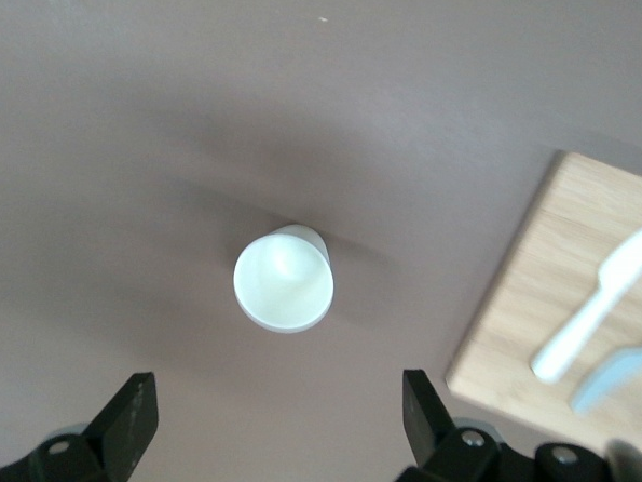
> How far off are the gripper fingertips from the wooden cutting board located at (x=562, y=297)? [centimeters] Return JSON.
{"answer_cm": 30.2}
